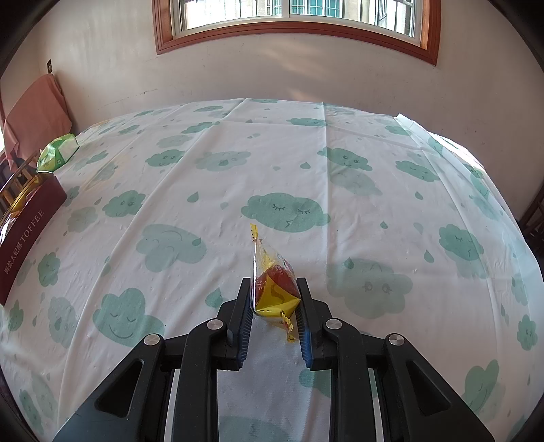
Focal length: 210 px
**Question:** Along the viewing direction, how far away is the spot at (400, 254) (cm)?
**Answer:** 14.5 cm

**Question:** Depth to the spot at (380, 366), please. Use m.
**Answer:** 0.060 m

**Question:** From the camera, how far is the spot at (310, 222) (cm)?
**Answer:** 16.7 cm

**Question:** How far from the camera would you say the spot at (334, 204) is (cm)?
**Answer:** 18.1 cm

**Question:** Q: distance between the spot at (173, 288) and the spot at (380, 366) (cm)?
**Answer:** 13.2 cm

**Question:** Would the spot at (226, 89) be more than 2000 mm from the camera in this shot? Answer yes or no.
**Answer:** no

